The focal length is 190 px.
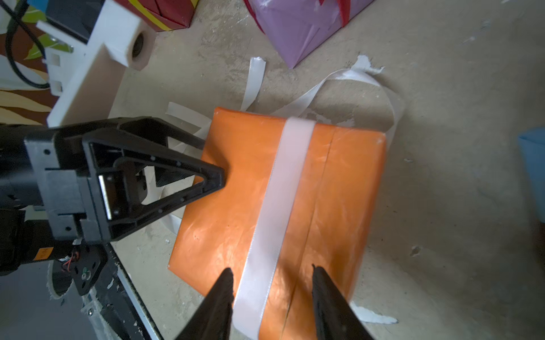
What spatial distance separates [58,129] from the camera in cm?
11.4

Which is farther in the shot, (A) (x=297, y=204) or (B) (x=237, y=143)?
(B) (x=237, y=143)

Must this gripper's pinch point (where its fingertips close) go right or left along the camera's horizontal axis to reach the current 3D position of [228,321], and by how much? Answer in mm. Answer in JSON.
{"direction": "left", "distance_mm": 20}

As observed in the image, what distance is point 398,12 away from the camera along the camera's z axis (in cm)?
19.4

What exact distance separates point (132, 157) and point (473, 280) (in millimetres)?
245

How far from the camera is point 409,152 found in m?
0.168

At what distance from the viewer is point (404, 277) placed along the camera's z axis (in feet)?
0.505

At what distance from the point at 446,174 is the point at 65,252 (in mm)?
534

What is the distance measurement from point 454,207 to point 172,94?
384 mm

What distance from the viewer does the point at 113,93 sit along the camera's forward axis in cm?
15.5

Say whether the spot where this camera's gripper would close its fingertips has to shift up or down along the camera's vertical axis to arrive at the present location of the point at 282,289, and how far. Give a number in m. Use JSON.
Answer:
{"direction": "down", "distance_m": 0.018}

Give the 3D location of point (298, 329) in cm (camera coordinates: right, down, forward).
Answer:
(1.6, 8.7, 11.2)

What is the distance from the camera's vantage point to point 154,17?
12.87 inches

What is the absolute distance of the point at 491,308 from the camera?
0.132 meters

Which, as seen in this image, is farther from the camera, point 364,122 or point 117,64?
point 364,122

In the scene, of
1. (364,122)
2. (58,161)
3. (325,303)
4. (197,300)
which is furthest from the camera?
(197,300)

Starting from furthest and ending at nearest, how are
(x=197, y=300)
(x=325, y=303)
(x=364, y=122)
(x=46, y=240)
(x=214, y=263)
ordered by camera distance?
(x=46, y=240), (x=197, y=300), (x=364, y=122), (x=214, y=263), (x=325, y=303)

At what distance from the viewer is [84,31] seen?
0.398 ft

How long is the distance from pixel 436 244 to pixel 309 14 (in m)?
0.216

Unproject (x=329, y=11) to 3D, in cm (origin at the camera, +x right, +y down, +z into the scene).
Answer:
(5.7, -14.5, 18.8)

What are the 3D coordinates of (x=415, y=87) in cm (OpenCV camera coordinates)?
(13.3, -7.1, 17.6)

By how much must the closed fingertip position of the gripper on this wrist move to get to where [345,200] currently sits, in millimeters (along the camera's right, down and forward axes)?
(42, -34, 16)

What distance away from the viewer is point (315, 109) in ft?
0.695

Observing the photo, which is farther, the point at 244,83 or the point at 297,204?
the point at 244,83

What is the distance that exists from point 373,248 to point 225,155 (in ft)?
0.479

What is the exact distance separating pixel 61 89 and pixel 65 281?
375 mm

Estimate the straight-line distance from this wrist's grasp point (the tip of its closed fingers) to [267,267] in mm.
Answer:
29
